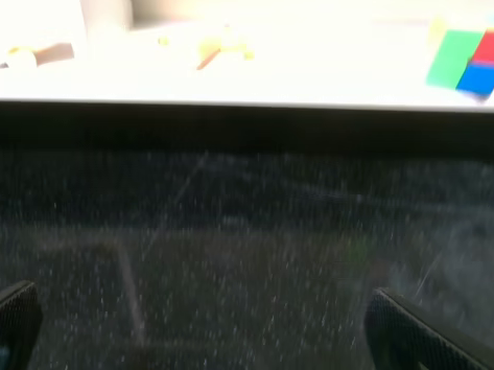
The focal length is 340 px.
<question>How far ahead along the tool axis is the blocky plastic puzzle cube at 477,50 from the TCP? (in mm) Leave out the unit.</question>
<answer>206</answer>
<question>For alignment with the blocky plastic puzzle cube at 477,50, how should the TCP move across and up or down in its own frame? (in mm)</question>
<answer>204 to the right, 42 up</answer>
